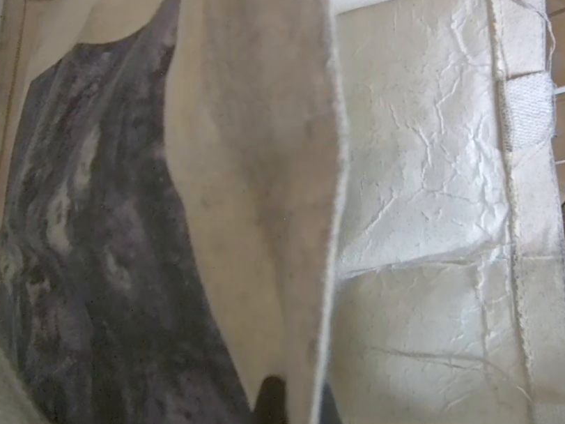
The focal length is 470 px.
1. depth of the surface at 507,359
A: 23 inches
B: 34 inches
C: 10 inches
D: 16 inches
C
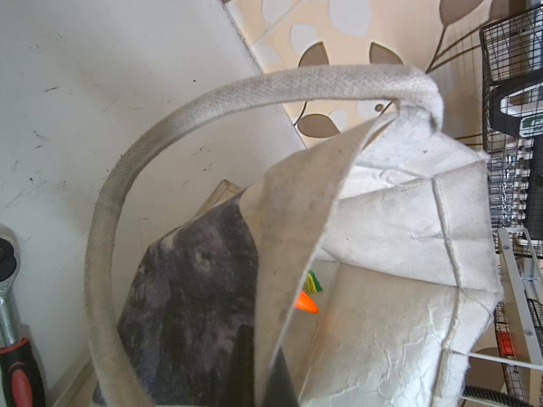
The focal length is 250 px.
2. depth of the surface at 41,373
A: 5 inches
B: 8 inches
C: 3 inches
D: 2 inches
B
